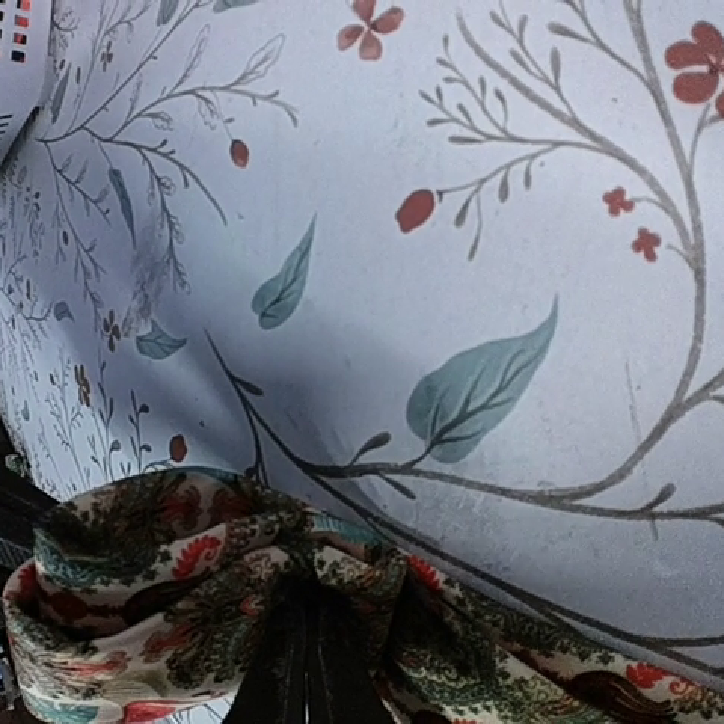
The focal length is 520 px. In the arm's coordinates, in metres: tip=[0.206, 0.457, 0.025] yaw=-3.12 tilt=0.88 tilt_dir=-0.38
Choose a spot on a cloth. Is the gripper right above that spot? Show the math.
Cloth: at (141, 602)
Spot straight below the gripper: (306, 621)
Gap right in the image ≈ -0.010 m
Gap up in the image ≈ 0.012 m
Image right, in the arm's axes = (cos(yaw), sin(yaw)) = (cos(-3.12), sin(-3.12)) = (-1.000, -0.022)
Image up, in the arm's axes = (-sin(yaw), cos(yaw)) = (0.022, -1.000)
Move = gap right * image right + gap up * image up = -0.010 * (-1.000, -0.022) + 0.012 * (0.022, -1.000) = (0.010, -0.012) m
New position = tip + move = (0.206, 0.457) + (0.010, -0.012) = (0.216, 0.445) m
Length of the move = sqrt(0.010^2 + (-0.012)^2) = 0.016 m
Lined up (within 0.02 m)? 0.016 < 0.02, so yes
